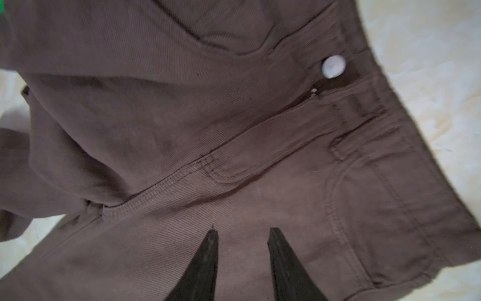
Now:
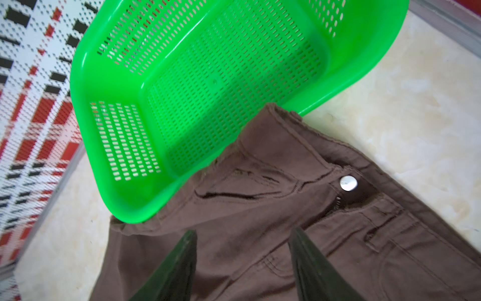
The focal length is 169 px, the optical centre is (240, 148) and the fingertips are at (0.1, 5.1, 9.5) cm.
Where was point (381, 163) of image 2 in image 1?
[376, 55]
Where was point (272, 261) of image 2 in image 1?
[211, 163]
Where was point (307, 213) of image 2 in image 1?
[270, 107]
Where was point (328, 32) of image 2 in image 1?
out of view
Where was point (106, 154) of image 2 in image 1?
out of view
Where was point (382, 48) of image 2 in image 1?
out of view
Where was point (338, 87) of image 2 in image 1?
out of view
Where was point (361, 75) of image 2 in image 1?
out of view
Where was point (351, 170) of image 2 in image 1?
[344, 46]
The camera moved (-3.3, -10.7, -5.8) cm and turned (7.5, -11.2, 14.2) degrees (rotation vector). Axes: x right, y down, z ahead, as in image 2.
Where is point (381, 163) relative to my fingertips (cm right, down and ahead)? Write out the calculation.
In image 1: (376, 55)
Lens distortion: small
Without the rotation = (376, 55) rotated by (-7.5, 11.2, -14.2) degrees = (396, 32)
Shift in y = 32 - 163 = -131 px
Pixels from centre = 32 - 148 = -116 px
Depth = (focal length * move down - pixels from centre * move ahead) / shift = (169 * (-10.7) - (-116) * (-5.8)) / (-131) = (-1808.3 - 672.8) / (-131) = -2481.1 / (-131) = 18.9 cm
Right of the camera ~ 15.8 cm
Down from the camera ~ 1.5 cm
Offset = (right, down, depth) - fingertips = (15.8, 1.5, 18.9) - (0.1, 5.1, 9.5) = (15.7, -3.6, 9.4) cm
If I closed now, would that point be between the fingertips? no
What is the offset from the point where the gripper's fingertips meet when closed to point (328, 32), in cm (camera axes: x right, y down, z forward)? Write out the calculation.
In image 1: out of view, so can't triangulate
Estimated depth ~ 20.5 cm
Right of the camera ~ 10.7 cm
Down from the camera ~ -13.2 cm
Offset = (right, down, depth) - fingertips = (10.7, -13.2, 20.5) - (0.1, 5.1, 9.5) = (10.6, -18.3, 11.0) cm
If I closed now, would that point be between the fingertips? no
